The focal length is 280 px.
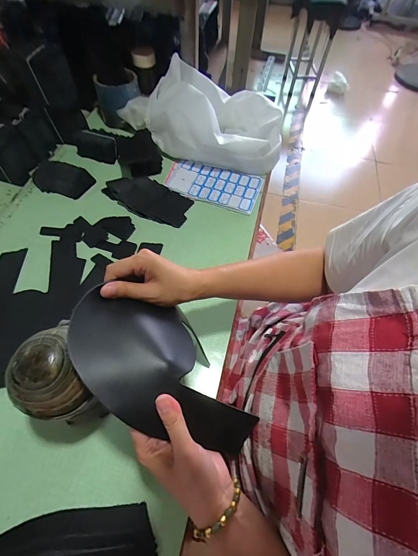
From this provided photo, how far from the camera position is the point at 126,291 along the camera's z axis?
0.32 metres

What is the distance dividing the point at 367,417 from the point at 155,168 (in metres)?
0.63

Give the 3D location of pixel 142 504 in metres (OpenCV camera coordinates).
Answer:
(-0.085, 0.290, 0.359)

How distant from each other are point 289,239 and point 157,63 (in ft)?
3.49

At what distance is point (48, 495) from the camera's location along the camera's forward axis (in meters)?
0.36

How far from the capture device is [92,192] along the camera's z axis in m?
0.63

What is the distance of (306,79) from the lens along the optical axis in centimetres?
223.5

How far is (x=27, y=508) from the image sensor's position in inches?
13.90

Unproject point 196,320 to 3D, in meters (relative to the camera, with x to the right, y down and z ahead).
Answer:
(-0.022, 0.073, 0.479)

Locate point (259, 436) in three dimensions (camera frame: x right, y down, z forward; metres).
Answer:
(0.059, 0.186, 0.329)

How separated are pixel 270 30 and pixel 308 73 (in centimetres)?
41.1

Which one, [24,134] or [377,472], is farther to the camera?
[24,134]

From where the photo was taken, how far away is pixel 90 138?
2.146 feet

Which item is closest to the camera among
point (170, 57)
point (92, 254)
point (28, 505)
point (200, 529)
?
point (200, 529)

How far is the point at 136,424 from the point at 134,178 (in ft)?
1.75

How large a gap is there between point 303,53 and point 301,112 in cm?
52.4

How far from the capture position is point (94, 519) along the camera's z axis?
34.8 cm

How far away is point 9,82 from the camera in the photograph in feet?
2.10

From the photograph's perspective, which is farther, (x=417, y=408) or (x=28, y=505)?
(x=28, y=505)

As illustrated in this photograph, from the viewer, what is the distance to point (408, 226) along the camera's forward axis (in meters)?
0.23

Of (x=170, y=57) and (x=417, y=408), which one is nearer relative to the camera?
(x=417, y=408)

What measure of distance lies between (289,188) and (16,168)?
1526 mm

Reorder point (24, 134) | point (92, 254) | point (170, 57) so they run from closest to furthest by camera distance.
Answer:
point (92, 254)
point (24, 134)
point (170, 57)
